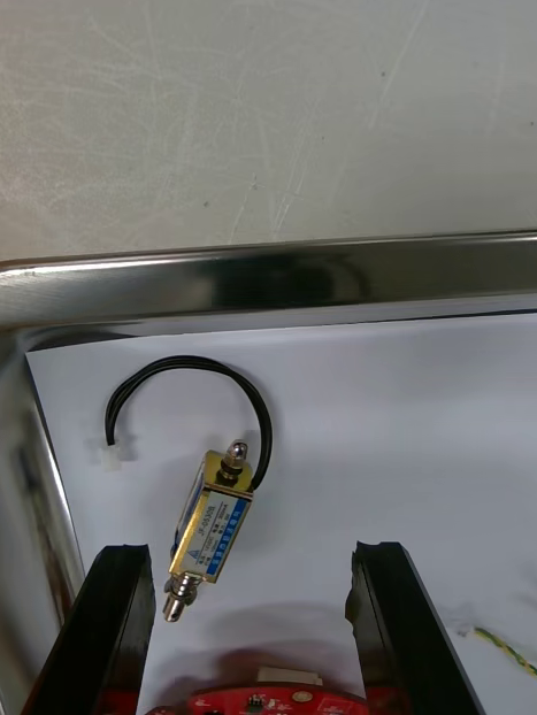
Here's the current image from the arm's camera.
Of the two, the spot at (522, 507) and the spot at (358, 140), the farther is the spot at (522, 507).
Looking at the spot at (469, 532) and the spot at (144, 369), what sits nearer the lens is the spot at (144, 369).
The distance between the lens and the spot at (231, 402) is 12.0 cm.
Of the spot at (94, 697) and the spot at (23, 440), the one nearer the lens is the spot at (94, 697).
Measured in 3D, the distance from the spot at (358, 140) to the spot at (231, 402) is 7.1 cm.
